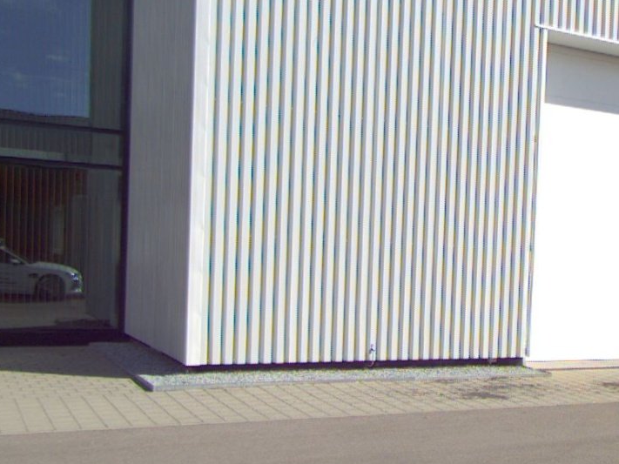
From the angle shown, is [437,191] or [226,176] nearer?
[226,176]

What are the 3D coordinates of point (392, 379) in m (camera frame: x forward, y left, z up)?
(9.50, -0.94, -1.60)

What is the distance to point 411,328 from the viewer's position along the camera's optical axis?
416 inches

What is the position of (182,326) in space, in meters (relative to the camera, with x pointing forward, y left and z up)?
(9.50, 1.36, -0.99)

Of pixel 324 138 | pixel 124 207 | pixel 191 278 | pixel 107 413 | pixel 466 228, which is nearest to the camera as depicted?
pixel 107 413

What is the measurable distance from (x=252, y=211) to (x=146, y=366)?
6.61 ft

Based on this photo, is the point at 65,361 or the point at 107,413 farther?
the point at 65,361

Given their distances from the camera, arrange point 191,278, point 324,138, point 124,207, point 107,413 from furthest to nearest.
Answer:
point 124,207 > point 324,138 > point 191,278 > point 107,413

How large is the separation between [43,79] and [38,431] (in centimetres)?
726

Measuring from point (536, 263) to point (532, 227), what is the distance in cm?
50

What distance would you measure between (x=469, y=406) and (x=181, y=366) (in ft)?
10.9

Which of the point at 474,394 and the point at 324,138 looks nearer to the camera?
the point at 474,394

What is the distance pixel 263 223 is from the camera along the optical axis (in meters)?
9.86

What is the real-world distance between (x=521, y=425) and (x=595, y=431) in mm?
654

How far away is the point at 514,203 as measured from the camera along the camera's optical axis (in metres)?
11.2

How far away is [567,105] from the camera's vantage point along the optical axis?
1231cm

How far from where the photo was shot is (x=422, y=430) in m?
7.21

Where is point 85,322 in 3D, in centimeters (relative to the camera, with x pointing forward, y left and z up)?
(1284, 322, -128)

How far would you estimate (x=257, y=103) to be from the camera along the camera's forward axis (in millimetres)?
9768

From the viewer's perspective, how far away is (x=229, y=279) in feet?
31.9

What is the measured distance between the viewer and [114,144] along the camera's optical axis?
1380cm

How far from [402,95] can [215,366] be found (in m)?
3.88

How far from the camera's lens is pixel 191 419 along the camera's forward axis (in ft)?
23.6
